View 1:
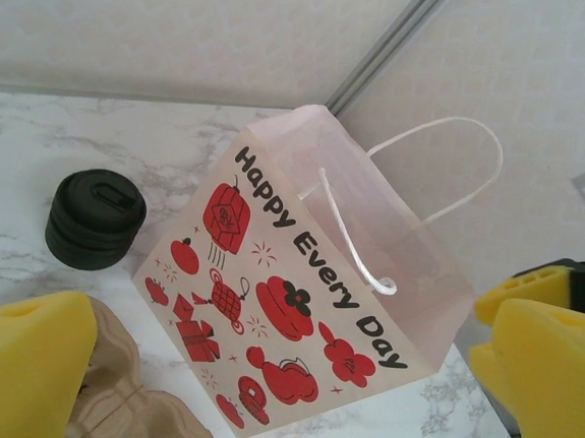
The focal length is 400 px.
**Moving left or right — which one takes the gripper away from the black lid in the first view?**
right

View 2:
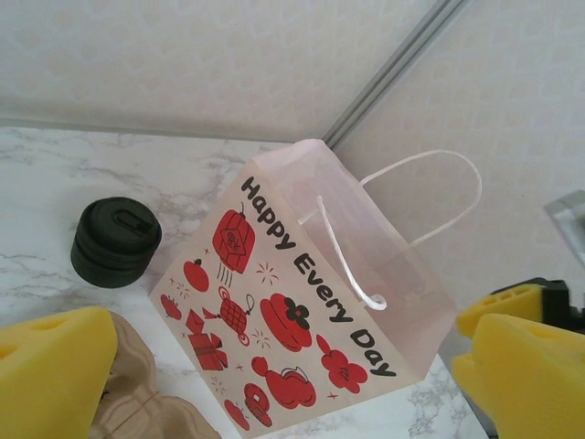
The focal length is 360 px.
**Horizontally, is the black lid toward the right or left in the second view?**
left

